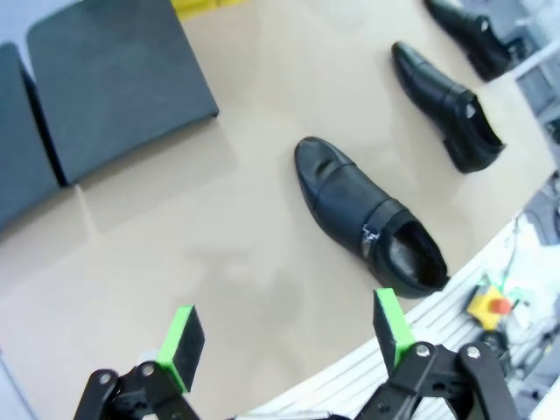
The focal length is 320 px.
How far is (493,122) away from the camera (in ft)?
1.81

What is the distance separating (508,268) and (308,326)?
0.57 m

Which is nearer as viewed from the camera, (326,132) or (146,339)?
(146,339)

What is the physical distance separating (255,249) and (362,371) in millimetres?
353

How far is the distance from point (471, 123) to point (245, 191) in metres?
0.37

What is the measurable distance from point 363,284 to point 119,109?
0.41m

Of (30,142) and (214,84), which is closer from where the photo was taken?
(30,142)

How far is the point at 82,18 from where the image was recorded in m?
0.31

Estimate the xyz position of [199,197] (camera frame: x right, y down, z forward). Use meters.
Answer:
(-0.111, -0.024, 0.418)

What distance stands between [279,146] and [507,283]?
63.8cm

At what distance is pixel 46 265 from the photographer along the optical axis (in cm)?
35.9

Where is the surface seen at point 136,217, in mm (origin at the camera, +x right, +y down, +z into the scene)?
(-196, 3, 397)

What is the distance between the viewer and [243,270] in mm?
415

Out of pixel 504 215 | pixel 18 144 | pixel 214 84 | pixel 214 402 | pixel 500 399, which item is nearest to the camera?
pixel 500 399

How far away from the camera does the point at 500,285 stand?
631 mm

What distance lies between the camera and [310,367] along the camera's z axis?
16.16 inches

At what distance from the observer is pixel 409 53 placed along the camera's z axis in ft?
1.59

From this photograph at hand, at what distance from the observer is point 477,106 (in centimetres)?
43.1

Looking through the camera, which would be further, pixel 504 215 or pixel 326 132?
pixel 504 215

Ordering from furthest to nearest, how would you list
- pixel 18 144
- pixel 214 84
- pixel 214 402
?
pixel 214 84 → pixel 214 402 → pixel 18 144

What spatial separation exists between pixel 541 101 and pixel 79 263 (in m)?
3.17

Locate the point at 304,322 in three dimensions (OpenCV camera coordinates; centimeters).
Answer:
(3.2, 14.7, 41.9)

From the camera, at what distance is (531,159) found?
1.858ft
